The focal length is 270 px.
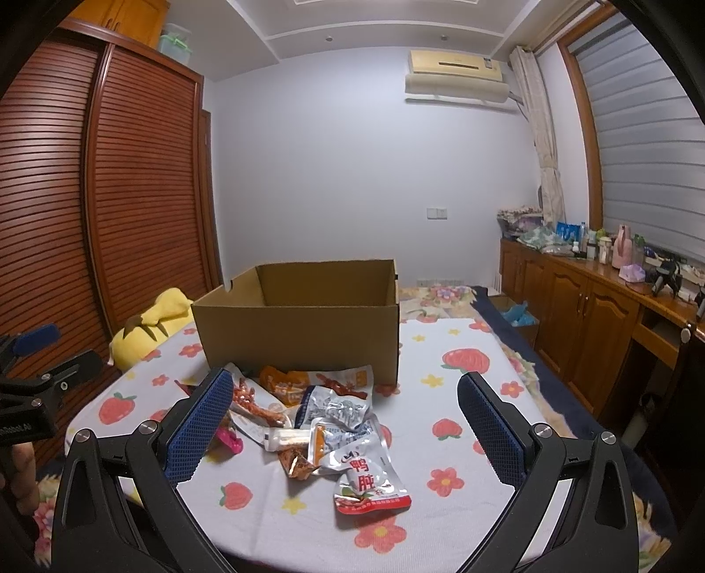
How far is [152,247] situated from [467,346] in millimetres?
1136

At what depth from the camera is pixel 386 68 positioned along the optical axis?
5.338ft

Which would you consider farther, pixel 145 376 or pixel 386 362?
pixel 145 376

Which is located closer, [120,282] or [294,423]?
[294,423]

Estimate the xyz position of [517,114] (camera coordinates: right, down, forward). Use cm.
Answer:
(146.1, -150.9, 158.5)

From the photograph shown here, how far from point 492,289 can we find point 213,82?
3158mm

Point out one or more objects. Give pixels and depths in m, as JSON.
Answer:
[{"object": "silver-and-red pouch", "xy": [367, 481], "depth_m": 0.198}, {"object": "orange packet", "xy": [286, 384], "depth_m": 0.333}]

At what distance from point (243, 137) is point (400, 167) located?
1.335 m

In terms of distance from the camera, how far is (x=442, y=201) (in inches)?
76.28

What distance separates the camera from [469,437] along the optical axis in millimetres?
238

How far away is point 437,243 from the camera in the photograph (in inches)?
80.63

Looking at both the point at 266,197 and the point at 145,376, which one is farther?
the point at 266,197

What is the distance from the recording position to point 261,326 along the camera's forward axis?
0.337m

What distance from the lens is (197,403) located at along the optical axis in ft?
0.248

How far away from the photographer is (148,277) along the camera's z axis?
877 millimetres

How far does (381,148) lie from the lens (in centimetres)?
186.2

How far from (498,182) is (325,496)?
231.1 cm

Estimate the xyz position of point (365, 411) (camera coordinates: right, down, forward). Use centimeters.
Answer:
(2.2, 13.1, 27.9)
